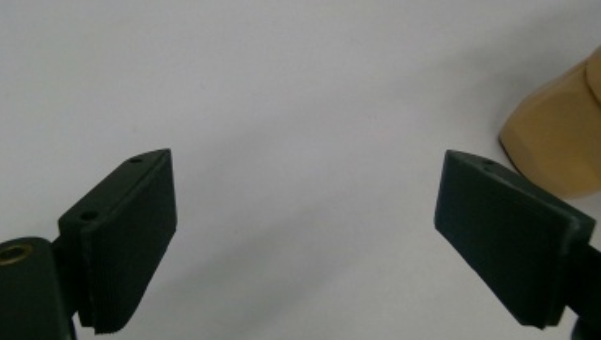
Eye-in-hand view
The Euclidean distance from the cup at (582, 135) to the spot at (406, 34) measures 128 millimetres.
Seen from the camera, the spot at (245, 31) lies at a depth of 231 millimetres.
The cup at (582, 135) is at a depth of 194 millimetres.
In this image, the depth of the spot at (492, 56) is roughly 272 millimetres.
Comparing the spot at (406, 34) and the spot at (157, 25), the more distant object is the spot at (406, 34).
